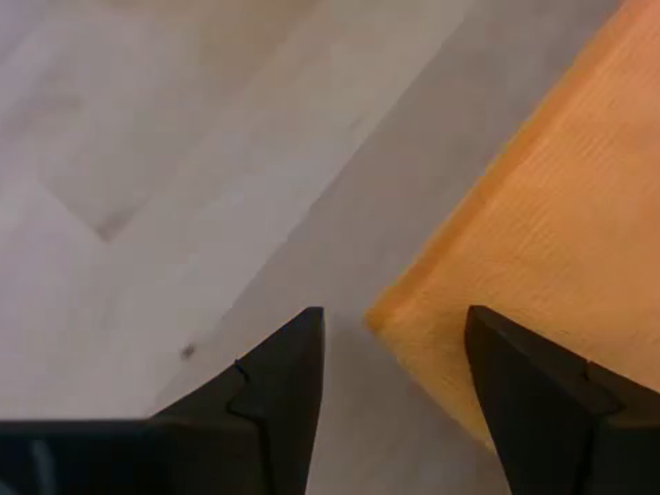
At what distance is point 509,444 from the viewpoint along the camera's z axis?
8.1cm

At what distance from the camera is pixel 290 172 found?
13.5cm

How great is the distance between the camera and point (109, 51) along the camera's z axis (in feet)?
0.545

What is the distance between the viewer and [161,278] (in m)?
0.137

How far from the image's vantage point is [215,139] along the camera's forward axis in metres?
0.145

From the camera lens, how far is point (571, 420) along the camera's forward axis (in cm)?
6.1

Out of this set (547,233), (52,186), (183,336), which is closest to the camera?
(547,233)

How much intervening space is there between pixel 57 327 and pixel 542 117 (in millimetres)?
157

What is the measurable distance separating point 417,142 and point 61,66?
137mm

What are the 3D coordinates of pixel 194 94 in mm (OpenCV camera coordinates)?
(-45, -51, 152)

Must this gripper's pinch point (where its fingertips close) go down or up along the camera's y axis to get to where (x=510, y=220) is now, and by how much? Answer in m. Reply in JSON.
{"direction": "up", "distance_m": 0.027}

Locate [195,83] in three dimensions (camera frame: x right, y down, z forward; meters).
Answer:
(-0.045, -0.055, 0.153)

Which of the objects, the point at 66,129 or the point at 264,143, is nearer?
the point at 264,143

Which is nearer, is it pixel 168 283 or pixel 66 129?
pixel 168 283

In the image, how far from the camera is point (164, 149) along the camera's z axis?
0.149m

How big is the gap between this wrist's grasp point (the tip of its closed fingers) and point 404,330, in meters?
0.004

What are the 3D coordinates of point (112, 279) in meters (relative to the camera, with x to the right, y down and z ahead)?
(-0.067, 0.010, 0.141)

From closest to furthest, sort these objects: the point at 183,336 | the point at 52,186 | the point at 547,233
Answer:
1. the point at 547,233
2. the point at 183,336
3. the point at 52,186

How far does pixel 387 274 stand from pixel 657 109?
3.27 inches

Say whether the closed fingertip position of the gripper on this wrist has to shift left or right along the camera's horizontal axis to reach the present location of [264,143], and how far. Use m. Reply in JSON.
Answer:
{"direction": "left", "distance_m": 0.037}

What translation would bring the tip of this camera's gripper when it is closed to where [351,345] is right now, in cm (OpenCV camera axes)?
(-1.1, 0.6, 0.9)

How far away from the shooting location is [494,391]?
3.43 inches

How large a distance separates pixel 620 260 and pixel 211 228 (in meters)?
0.112

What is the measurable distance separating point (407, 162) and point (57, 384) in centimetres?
12.3

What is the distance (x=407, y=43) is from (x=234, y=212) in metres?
0.075

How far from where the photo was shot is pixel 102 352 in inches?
5.33
